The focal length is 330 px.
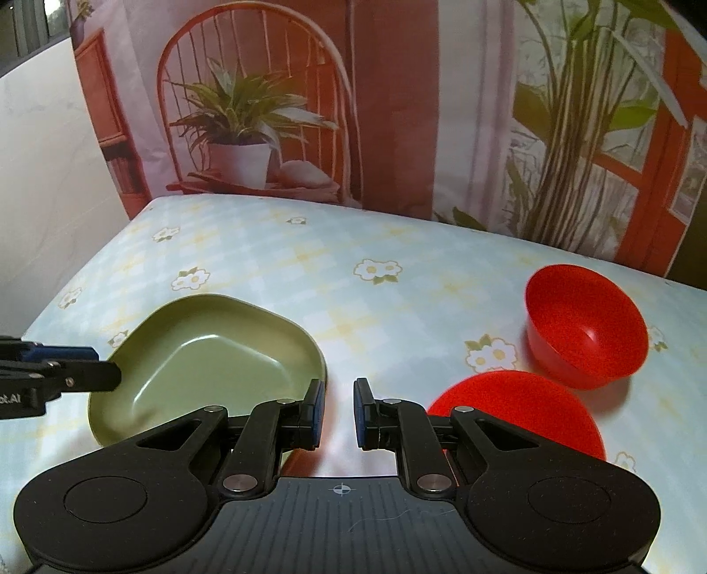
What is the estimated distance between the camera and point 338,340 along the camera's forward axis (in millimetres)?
266

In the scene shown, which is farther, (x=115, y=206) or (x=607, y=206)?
(x=115, y=206)

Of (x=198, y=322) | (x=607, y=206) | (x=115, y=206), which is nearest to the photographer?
(x=198, y=322)

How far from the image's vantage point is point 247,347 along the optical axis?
19.5cm

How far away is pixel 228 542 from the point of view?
3.9 cm

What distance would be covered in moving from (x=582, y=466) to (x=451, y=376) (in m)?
0.183

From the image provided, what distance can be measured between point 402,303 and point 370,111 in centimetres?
27.4

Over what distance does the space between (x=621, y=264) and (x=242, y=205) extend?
0.558 m

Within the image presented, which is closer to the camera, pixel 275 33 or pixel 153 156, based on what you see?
pixel 275 33

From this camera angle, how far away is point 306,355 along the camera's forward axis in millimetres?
182

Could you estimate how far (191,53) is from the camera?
384 millimetres

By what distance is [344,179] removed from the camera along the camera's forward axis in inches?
19.04

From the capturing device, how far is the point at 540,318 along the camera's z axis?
24.1 cm

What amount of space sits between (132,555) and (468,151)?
0.457 meters

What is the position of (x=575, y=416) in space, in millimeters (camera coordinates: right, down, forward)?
(138, 63, 150)

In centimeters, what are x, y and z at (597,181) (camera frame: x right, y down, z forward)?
(32.2, -15.8, 29.6)

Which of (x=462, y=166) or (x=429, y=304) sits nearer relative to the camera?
(x=429, y=304)

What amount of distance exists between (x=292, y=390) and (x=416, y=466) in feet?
0.412

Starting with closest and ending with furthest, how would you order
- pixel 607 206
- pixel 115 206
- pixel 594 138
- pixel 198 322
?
pixel 198 322
pixel 594 138
pixel 607 206
pixel 115 206

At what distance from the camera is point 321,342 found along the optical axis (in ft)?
0.875

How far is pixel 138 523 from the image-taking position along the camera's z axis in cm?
3.8

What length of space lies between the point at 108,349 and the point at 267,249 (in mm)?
208

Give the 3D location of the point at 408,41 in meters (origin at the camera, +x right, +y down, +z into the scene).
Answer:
(0.082, -0.316, 0.290)
